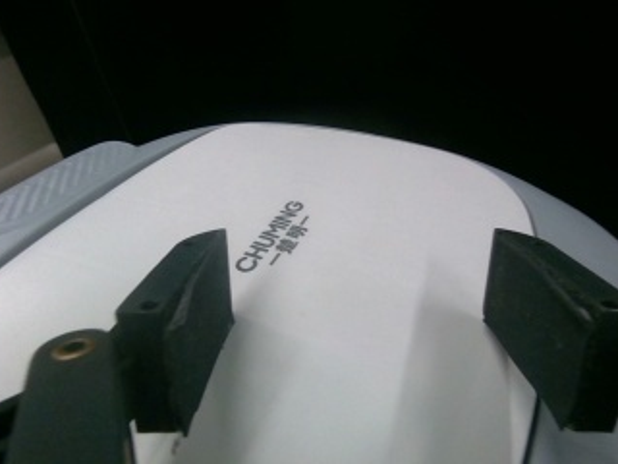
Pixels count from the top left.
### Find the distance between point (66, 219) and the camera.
Close to 15.0 cm.

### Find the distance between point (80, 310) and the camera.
Close to 10.0 cm.

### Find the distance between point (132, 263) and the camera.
Close to 12.1 cm.

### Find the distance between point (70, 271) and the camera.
Close to 12.6 cm.

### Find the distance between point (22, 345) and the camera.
Close to 9.3 cm.

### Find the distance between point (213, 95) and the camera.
Close to 125.7 cm.

